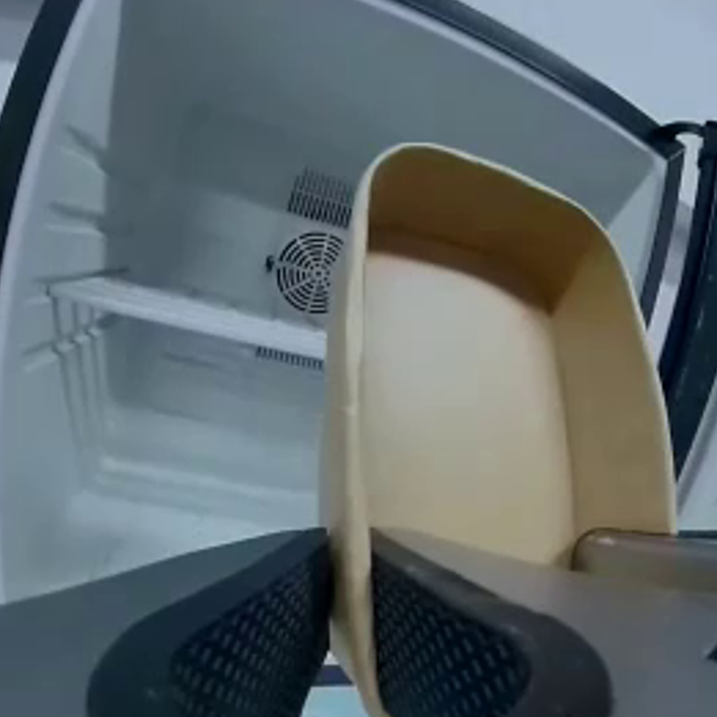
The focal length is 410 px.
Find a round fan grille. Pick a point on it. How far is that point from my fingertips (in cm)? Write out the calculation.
Where the fingertips would meet: at (374, 510), depth ≈ 11.0 cm
Round fan grille: at (306, 262), depth ≈ 39.8 cm
Forward = object depth - fingertip depth = 39.8 - 11.0 = 28.8 cm
Right of the fingertips ≈ -4.7 cm
Down from the fingertips ≈ -11.0 cm
Total distance = √(forward² + right² + down²) = √(28.8² + (-4.7)² + (-11.0)²) = 31.2 cm
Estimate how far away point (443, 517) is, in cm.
13.0
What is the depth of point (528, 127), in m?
0.258
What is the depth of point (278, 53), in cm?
24.4
